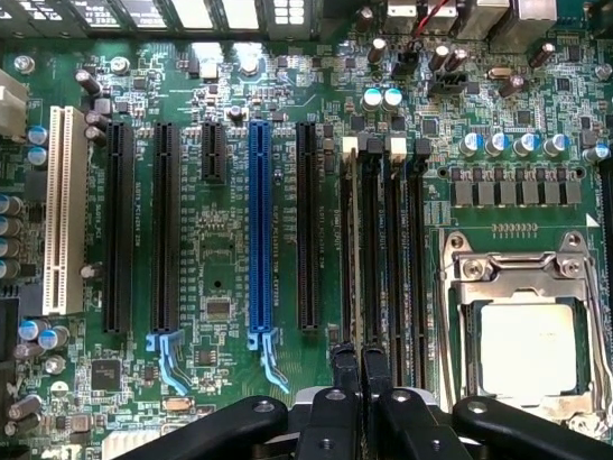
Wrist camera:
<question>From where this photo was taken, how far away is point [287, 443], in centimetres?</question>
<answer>9.9 cm</answer>
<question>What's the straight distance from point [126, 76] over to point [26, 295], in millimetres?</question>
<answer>105 mm</answer>
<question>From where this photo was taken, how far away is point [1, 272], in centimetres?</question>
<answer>18.5 cm</answer>
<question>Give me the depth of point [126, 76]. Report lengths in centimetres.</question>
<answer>20.4 cm</answer>
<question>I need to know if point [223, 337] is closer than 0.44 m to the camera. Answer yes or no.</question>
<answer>Yes</answer>
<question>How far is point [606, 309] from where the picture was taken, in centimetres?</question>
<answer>19.6 cm</answer>
